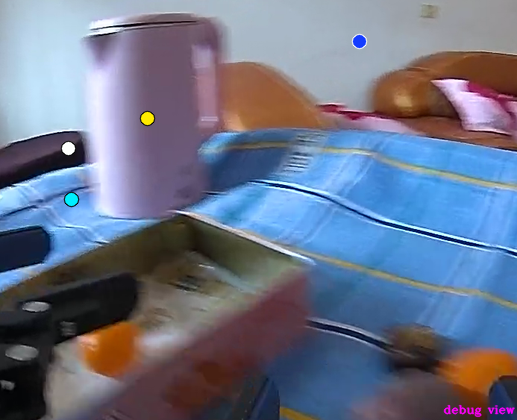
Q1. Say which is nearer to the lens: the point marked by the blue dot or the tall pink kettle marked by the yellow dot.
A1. The tall pink kettle marked by the yellow dot.

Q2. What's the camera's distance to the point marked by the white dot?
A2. 1753 mm.

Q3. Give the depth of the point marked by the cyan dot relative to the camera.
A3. 533 mm.

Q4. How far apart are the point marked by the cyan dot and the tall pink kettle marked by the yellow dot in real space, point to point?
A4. 155 mm.

